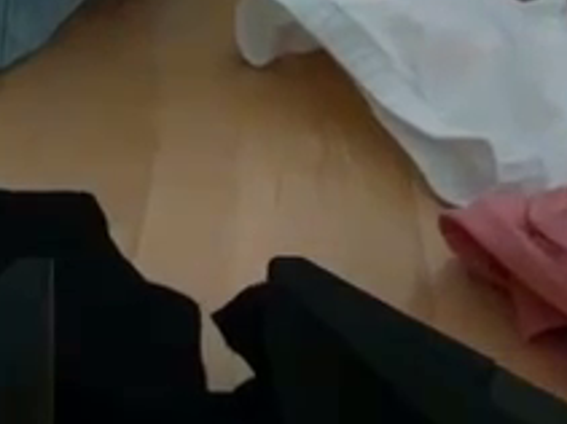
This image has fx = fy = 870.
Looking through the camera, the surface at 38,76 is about 48 cm away.
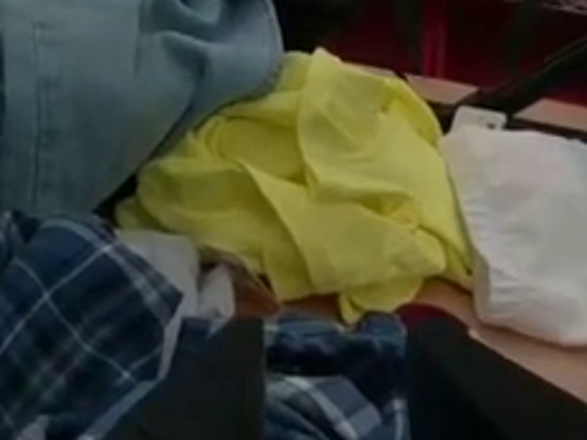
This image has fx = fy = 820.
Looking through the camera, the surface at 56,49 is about 43 cm away.
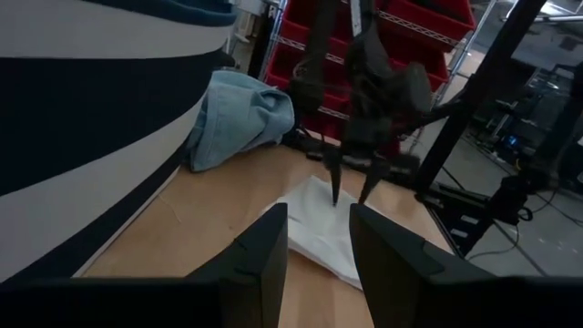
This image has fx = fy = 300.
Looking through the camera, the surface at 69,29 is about 13 cm away.
